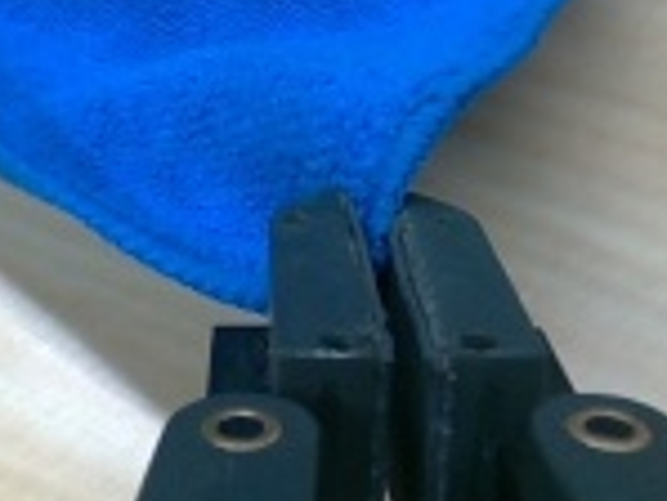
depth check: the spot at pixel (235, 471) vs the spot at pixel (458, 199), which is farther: The spot at pixel (458, 199), by depth.
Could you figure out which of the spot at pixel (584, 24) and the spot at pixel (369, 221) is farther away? That's the spot at pixel (584, 24).
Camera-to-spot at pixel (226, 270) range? About 13.7 centimeters from the camera.
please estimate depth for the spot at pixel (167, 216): 15.0 centimeters or so.
